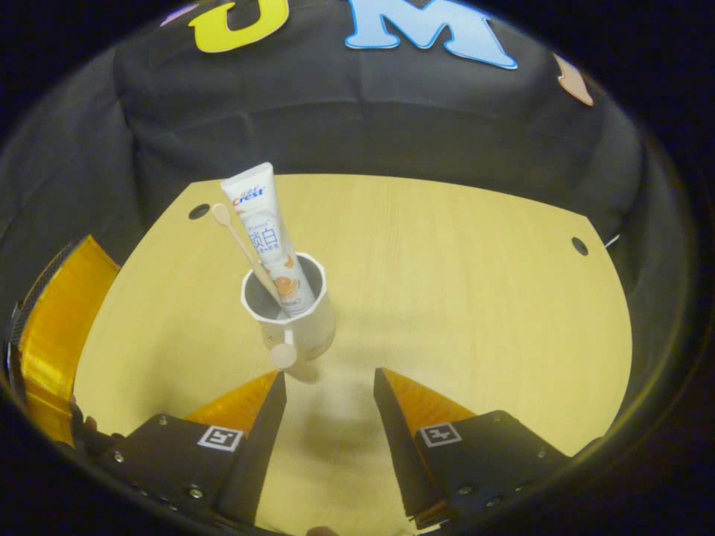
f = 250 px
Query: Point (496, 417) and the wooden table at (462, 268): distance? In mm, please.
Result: The wooden table at (462, 268) lies at a distance from point (496, 417) of about 261 millimeters.
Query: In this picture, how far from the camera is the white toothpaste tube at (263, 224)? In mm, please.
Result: Seen from the camera, the white toothpaste tube at (263, 224) lies at a depth of 183 millimeters.
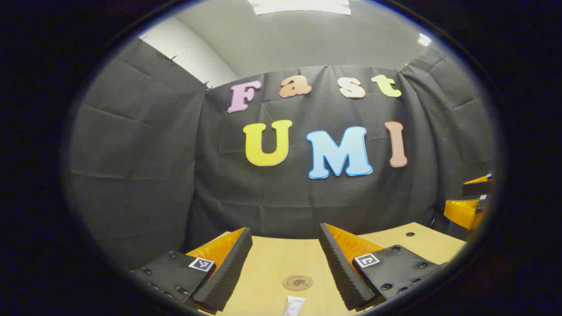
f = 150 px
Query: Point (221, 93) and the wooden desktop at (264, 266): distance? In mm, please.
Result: The wooden desktop at (264, 266) lies at a distance from point (221, 93) of about 1610 millimeters.
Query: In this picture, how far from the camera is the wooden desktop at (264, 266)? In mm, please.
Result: Seen from the camera, the wooden desktop at (264, 266) lies at a depth of 403 millimeters.
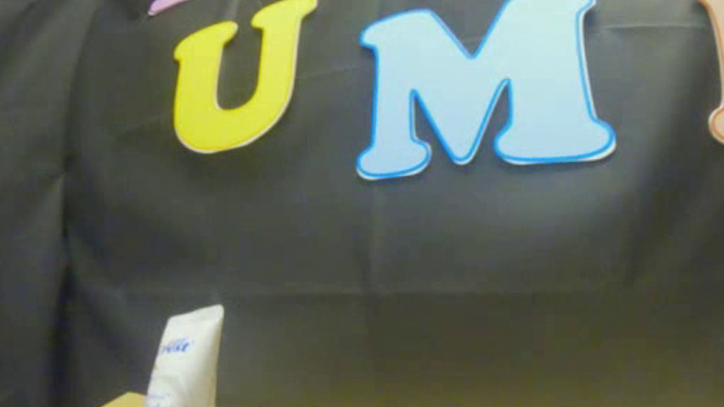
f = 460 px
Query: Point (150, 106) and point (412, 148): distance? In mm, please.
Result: Point (412, 148) lies at a distance from point (150, 106) of about 610 millimeters.
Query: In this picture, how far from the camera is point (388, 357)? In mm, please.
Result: Seen from the camera, point (388, 357) lies at a depth of 611 millimeters.
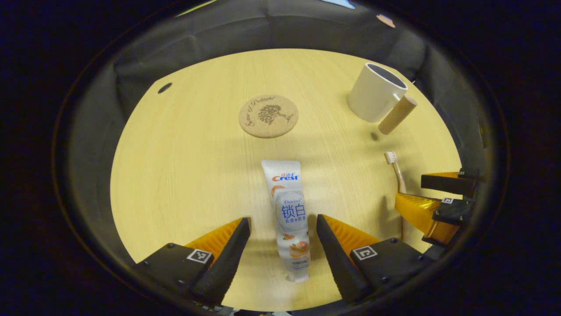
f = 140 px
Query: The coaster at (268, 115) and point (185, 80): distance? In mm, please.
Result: Point (185, 80) lies at a distance from the coaster at (268, 115) of about 299 millimeters.
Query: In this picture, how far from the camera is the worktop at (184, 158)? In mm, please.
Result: Seen from the camera, the worktop at (184, 158) lies at a depth of 172 millimeters.
